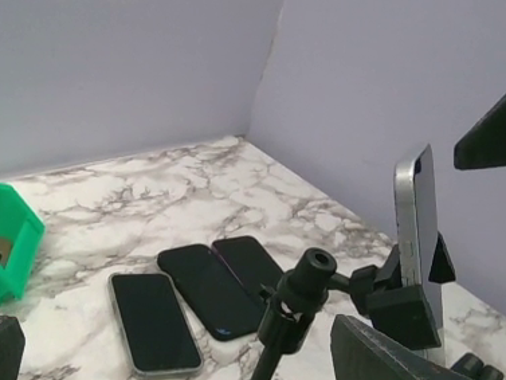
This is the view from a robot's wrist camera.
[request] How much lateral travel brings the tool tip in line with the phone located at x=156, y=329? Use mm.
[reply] left by 39
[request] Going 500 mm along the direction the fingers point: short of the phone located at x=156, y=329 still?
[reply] No
